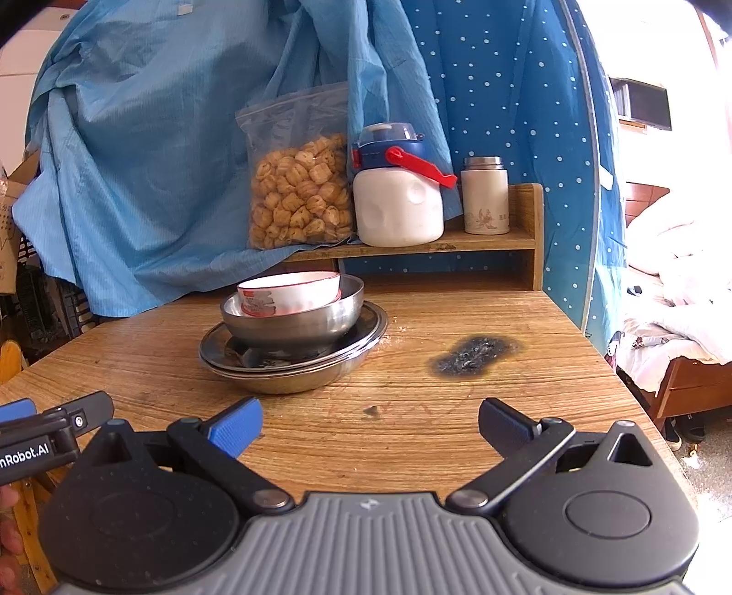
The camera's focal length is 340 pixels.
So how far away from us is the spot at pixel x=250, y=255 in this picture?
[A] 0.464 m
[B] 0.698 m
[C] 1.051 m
A
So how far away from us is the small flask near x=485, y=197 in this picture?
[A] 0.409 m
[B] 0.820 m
A
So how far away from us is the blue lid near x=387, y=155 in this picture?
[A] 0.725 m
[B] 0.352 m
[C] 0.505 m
B
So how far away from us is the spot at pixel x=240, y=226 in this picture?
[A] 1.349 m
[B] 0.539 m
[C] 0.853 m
B
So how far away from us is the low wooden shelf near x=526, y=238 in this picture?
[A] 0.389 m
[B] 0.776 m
A
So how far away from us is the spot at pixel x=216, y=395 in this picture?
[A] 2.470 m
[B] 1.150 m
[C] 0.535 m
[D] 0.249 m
D
